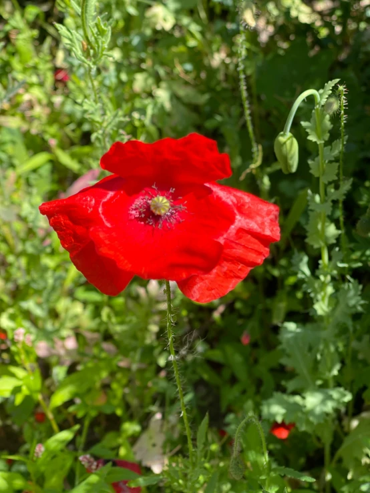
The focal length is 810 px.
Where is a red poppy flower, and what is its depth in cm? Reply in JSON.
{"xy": [164, 219], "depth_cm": 29.9}
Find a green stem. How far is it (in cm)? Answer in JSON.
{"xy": [176, 369], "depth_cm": 30.0}
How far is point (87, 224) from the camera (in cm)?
28.5
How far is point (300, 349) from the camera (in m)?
0.378
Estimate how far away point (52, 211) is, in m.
0.287
